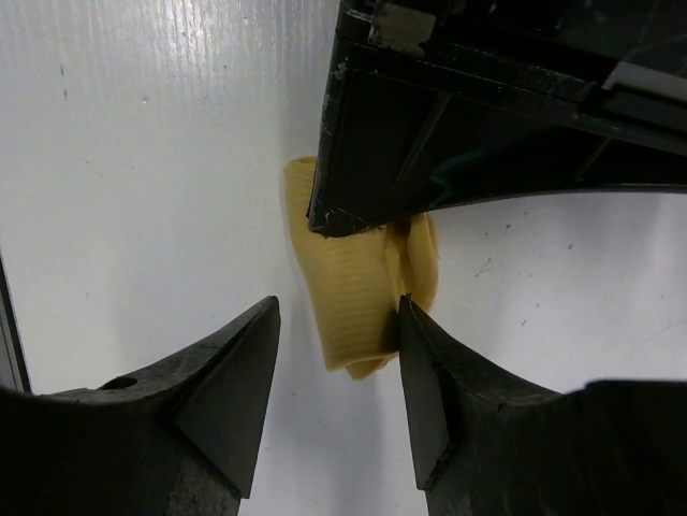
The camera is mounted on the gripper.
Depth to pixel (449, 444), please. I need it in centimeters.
Approximately 6.9 cm.
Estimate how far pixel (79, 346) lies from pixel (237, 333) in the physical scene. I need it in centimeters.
Approximately 11.1 cm.
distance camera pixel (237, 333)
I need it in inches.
Approximately 4.2 in.
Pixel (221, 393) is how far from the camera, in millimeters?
Approximately 86 mm.
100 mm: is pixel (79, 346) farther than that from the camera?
Yep.
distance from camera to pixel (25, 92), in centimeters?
Approximately 14.9 cm.
